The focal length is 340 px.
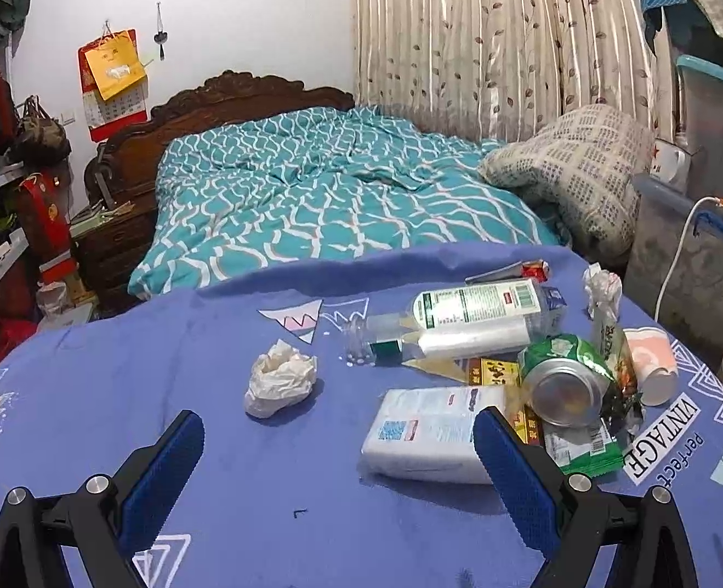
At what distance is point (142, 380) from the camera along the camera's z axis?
0.300m

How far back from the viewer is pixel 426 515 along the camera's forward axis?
18.8 cm

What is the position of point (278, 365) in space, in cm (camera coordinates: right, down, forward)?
(-7.0, 6.0, 27.3)

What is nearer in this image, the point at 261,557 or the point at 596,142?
the point at 261,557

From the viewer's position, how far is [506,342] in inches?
11.46

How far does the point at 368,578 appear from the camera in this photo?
0.150 meters

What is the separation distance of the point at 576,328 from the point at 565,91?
119.9 centimetres

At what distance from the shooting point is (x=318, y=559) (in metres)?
0.162

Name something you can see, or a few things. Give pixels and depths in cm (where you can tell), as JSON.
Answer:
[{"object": "white tissue pack", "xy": [430, 434], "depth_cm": 19.6}, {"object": "pink paper cup", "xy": [652, 362]}, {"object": "green can", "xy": [567, 373], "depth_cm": 19.8}, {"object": "clear plastic bottle", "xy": [471, 316]}, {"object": "crumpled white tissue", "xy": [280, 377], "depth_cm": 26.5}, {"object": "blue tablecloth", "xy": [296, 530], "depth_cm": 18.0}]

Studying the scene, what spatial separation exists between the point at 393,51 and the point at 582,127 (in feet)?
4.930

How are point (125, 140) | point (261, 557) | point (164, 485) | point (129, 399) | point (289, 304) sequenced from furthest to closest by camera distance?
point (125, 140)
point (289, 304)
point (129, 399)
point (261, 557)
point (164, 485)

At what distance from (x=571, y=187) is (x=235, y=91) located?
190.0 cm

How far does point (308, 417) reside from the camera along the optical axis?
0.270m

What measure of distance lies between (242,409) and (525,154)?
2.510 feet

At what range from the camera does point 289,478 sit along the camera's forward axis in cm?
21.6

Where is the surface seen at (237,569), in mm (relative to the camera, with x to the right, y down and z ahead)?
(-78, 174, 150)

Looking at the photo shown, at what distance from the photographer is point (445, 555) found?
16.1cm
